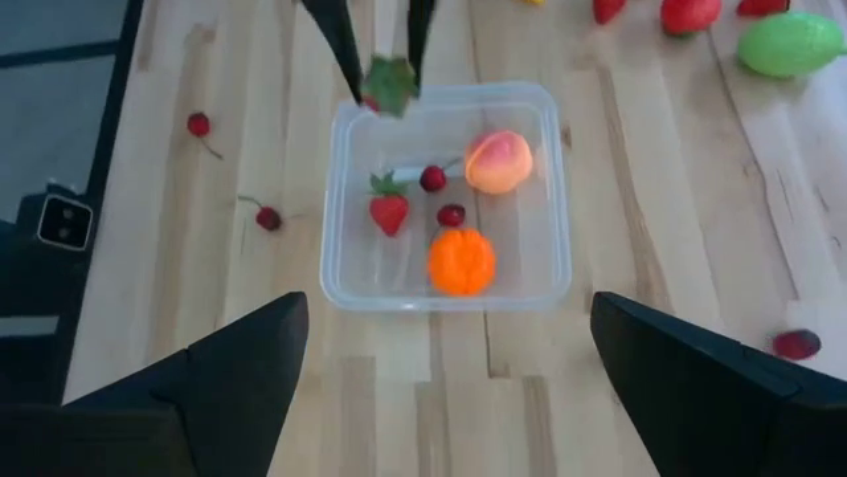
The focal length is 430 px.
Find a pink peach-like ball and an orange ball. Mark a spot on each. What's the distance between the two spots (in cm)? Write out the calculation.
Pink peach-like ball: at (499, 159), depth ~ 32.9 cm
Orange ball: at (462, 260), depth ~ 31.6 cm
Difference in the image plane ~ 8.1 cm
Depth difference = 32.9 - 31.6 = 1.3 cm
Total distance = sqrt(difference in the image plane**2 + depth difference**2) = sqrt(8.1**2 + 1.3**2) = 8.2 cm
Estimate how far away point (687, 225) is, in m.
0.34
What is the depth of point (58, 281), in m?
0.40
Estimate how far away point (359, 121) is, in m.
0.35
